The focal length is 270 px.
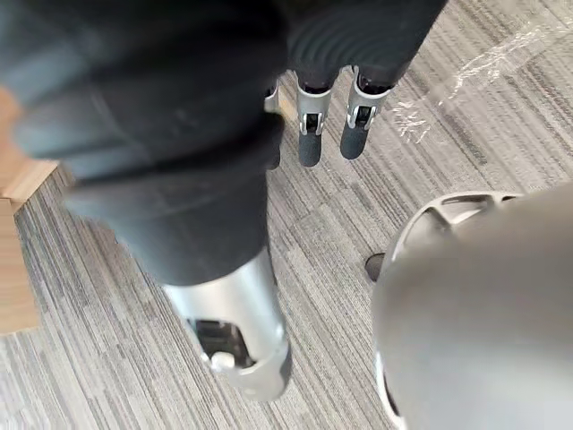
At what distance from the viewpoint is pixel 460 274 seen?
0.388 feet

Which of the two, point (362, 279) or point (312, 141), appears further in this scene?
point (362, 279)

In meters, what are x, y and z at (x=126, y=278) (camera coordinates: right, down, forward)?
(-0.455, 0.159, 0.815)

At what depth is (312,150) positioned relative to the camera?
191 mm

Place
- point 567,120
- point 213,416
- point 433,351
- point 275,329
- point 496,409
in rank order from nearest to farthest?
point 275,329 → point 496,409 → point 433,351 → point 567,120 → point 213,416

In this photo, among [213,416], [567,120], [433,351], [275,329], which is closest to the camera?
[275,329]

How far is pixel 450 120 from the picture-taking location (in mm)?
511

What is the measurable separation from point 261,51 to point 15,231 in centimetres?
120.6

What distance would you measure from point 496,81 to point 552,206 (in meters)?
0.536

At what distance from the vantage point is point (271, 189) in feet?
2.124

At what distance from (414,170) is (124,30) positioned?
0.583 meters

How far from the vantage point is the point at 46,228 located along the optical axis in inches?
37.75

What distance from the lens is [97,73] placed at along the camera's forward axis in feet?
0.111

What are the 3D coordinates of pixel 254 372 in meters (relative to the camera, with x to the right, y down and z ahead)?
(-0.005, 0.033, 0.061)

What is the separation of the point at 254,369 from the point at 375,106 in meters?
0.128

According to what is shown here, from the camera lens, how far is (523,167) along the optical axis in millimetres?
470

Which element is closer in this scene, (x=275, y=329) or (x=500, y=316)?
(x=275, y=329)

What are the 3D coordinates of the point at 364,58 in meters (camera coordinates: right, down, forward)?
(0.020, -0.039, 0.063)

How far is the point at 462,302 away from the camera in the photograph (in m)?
0.110

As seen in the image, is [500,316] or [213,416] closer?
[500,316]

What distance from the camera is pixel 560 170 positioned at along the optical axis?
45.0 centimetres

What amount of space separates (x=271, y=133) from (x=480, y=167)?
0.587 meters

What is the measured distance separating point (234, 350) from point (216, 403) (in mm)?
789
